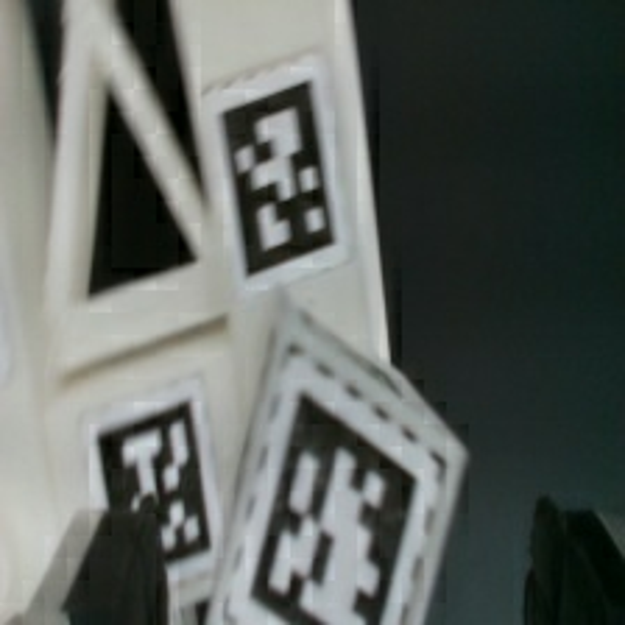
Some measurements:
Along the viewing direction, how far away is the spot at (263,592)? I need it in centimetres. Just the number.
7.0
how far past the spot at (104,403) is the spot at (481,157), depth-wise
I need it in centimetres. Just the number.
9.6
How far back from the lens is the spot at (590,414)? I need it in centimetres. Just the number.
20.5
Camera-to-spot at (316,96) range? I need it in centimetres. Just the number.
9.7
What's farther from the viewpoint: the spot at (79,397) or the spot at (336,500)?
spot at (79,397)
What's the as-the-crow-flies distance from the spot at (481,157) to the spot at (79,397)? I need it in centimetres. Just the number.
16.3
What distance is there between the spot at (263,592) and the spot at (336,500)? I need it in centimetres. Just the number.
1.4
